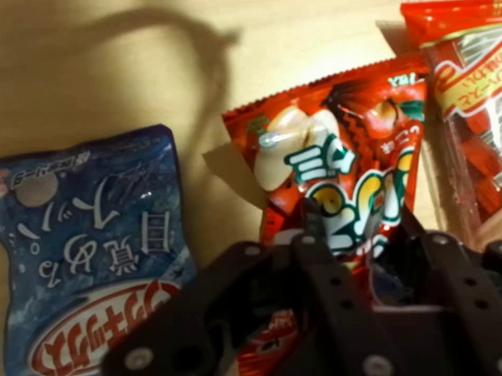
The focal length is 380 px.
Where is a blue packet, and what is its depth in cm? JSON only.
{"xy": [94, 235], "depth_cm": 16.0}
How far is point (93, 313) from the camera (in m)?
0.16
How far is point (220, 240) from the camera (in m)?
0.18
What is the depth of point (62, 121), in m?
0.17
